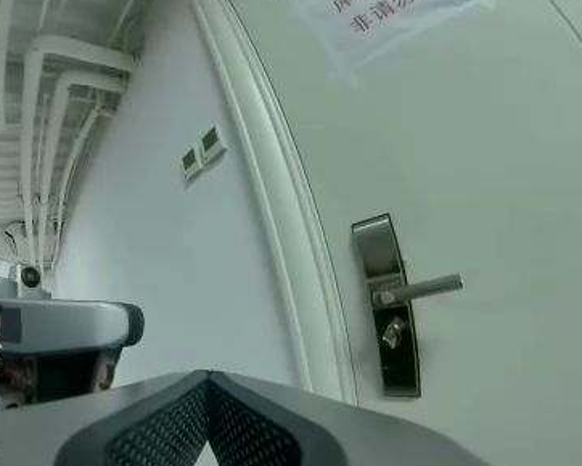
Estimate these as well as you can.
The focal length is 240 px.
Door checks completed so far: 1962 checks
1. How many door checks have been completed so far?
So far, 1962 door checks have been completed.
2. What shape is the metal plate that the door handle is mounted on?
The plate is a long, narrow rectangle.
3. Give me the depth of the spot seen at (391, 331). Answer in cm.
The z-distance from the camera to the spot seen at (391, 331) is 42.3 centimeters.
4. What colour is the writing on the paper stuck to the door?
The writing is red.
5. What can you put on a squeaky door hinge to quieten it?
A little oil
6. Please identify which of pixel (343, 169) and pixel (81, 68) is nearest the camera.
Checking pixel (343, 169) against pixel (81, 68), the one with less depth is pixel (343, 169).
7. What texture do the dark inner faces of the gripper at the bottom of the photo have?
A fine, repeating textured grid
